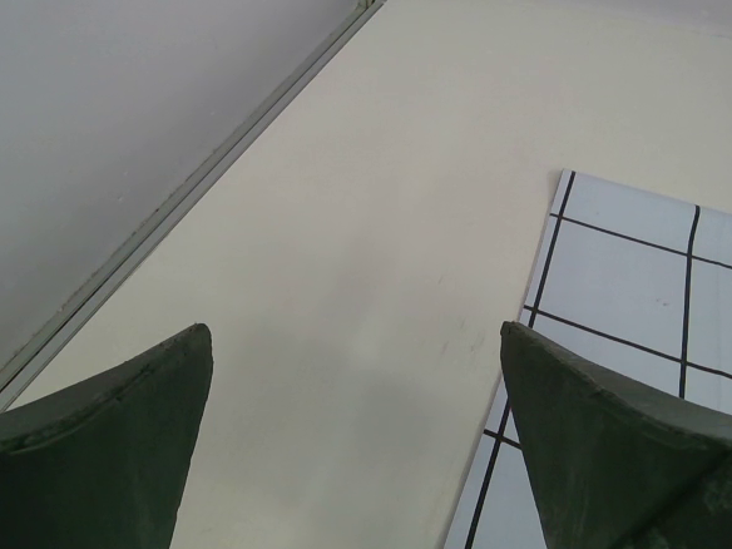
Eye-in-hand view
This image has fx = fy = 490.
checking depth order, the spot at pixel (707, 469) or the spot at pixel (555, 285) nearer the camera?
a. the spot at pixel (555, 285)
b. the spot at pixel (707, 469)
b
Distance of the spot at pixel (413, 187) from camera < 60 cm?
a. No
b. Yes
b
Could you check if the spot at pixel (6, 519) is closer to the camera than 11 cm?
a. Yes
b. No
a
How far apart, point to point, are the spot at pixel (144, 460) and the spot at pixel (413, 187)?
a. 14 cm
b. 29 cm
b
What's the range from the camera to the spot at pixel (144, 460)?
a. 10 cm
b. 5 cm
a
